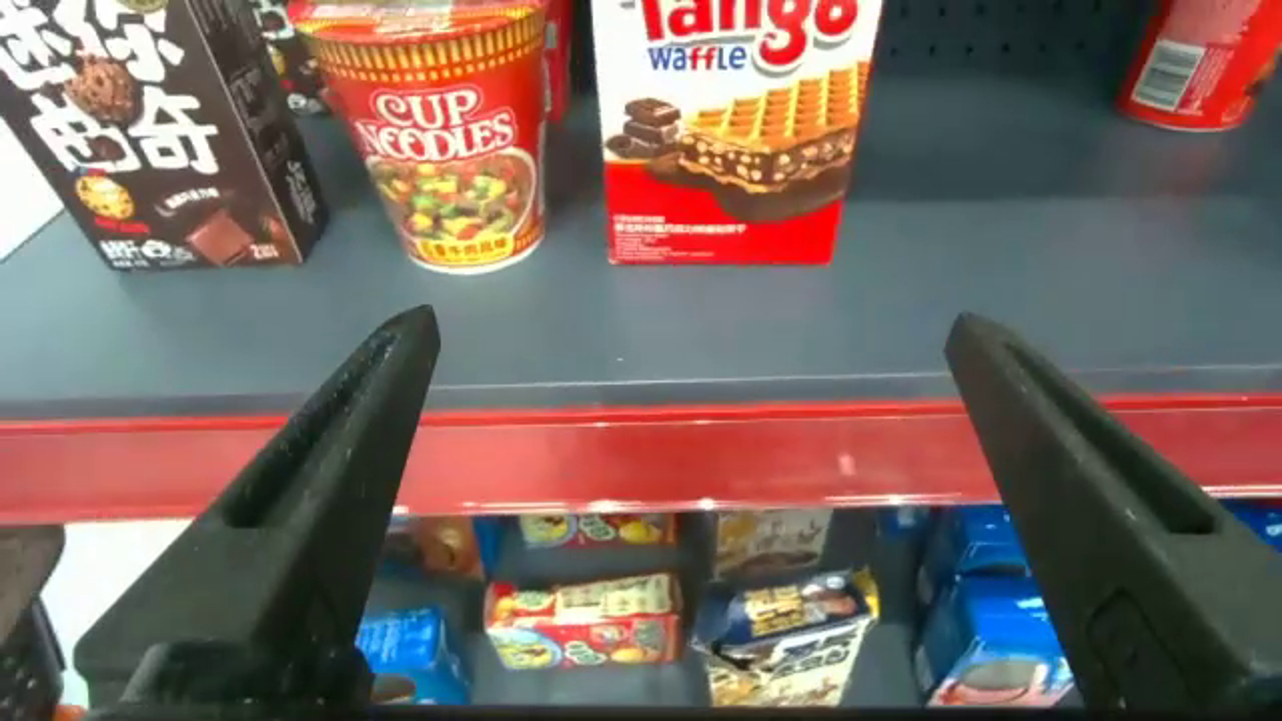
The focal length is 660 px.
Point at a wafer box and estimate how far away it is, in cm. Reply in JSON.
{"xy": [740, 131], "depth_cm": 24.1}
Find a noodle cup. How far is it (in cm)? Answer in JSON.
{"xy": [433, 131], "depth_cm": 23.0}
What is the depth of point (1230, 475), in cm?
24.1
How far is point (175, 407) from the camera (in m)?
0.23
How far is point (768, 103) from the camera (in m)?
0.23
